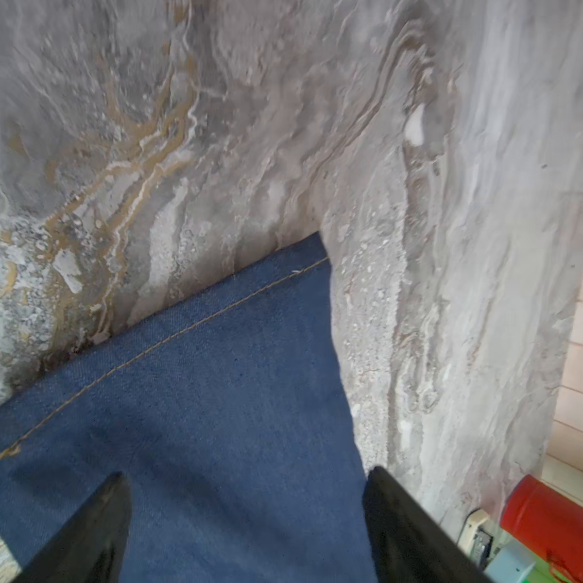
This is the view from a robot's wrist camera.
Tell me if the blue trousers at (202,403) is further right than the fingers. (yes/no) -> No
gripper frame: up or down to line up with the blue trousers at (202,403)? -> Down
